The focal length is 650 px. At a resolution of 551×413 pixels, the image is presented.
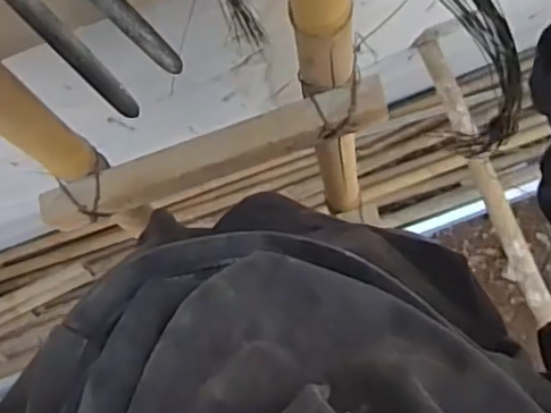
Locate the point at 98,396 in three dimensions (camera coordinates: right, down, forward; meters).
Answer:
(-0.070, 0.074, 0.256)

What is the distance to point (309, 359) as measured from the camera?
1.072ft

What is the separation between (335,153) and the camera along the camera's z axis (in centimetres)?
85.0

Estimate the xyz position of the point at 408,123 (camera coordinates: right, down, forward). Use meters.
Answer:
(0.558, -0.360, 2.820)

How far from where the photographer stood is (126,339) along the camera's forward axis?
29.2cm

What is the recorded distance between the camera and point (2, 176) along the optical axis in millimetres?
1229

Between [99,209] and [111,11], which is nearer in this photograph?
[111,11]

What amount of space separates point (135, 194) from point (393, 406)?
491 millimetres

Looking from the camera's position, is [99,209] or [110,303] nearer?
[110,303]

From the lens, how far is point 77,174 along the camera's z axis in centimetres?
67.0

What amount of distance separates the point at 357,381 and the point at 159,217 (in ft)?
1.55

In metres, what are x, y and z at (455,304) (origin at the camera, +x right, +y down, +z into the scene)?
(0.133, 0.073, 0.513)

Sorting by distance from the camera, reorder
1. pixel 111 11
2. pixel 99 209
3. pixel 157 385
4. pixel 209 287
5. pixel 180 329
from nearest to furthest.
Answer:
pixel 157 385
pixel 180 329
pixel 209 287
pixel 111 11
pixel 99 209

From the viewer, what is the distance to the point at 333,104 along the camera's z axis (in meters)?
0.68

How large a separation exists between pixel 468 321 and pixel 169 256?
24.9cm

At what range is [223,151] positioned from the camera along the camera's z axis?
68.2cm

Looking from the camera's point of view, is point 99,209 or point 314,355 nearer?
point 314,355

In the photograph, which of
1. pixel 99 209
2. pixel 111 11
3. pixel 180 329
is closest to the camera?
pixel 180 329

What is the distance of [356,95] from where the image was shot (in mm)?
678

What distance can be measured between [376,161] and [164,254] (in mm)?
2615

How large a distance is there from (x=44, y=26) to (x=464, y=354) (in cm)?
26.9

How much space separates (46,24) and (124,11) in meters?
0.05

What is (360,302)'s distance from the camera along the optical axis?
1.108 ft
